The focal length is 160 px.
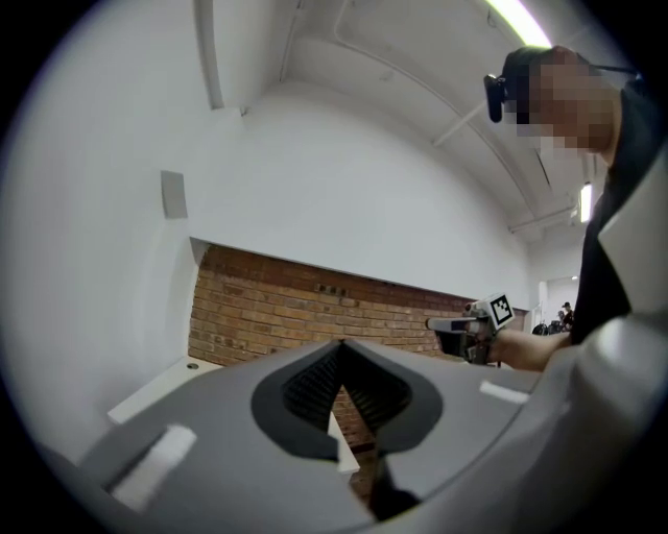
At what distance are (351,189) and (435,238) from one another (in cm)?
75.7

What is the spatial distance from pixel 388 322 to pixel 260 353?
0.846 m

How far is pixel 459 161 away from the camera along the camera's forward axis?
1499 millimetres

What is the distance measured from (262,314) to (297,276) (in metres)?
0.294

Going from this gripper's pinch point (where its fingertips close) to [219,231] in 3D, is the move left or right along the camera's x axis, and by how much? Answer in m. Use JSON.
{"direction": "left", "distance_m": 0.580}

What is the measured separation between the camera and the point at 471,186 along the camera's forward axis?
1.535 m

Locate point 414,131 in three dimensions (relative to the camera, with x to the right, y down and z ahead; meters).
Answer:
(0.859, -1.473, 1.311)

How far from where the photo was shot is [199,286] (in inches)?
28.08

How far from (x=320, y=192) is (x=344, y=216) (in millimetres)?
196

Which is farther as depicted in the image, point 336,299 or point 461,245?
point 461,245

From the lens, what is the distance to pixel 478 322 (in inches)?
9.62

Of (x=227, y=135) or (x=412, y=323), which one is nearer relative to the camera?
(x=227, y=135)

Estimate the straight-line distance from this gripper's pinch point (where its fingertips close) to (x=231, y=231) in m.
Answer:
0.799

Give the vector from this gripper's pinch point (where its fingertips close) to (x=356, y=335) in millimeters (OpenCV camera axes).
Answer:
(118, 399, 842)

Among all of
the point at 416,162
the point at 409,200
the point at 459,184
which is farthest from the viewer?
the point at 459,184

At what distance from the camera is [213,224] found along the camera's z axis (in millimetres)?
646

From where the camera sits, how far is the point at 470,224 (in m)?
1.335

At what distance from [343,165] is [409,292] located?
3.369 ft

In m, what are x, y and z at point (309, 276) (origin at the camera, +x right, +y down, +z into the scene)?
(-0.163, 0.070, 0.919)

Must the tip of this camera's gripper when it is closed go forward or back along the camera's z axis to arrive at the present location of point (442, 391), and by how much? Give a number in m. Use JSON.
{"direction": "back", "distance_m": 0.068}

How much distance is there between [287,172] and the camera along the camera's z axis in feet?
2.630

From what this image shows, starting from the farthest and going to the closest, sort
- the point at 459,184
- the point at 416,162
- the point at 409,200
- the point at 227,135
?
the point at 459,184 → the point at 416,162 → the point at 409,200 → the point at 227,135

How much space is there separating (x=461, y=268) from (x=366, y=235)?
0.988 meters

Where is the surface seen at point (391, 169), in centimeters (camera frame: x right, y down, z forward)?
(42.3, -73.9, 106.2)

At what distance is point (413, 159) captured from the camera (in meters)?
1.185

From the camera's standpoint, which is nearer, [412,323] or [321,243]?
[321,243]

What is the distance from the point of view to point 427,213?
1.112m
